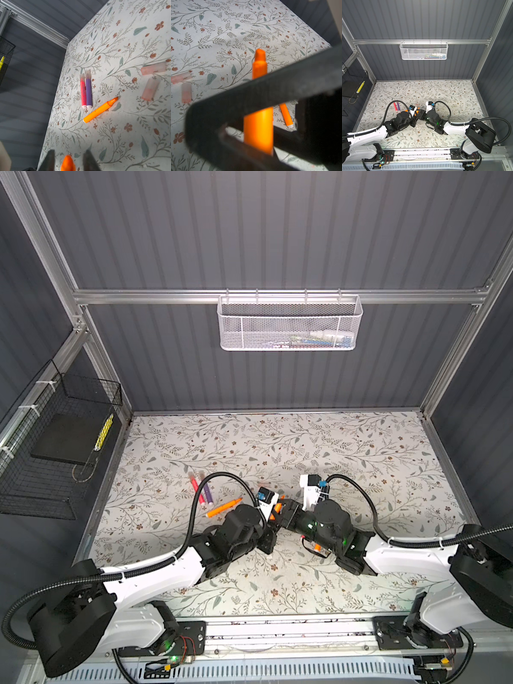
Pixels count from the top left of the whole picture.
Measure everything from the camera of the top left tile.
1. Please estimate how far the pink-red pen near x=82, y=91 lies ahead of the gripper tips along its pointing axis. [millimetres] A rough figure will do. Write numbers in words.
two hundred seventy-five millimetres
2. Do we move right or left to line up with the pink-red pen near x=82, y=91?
right
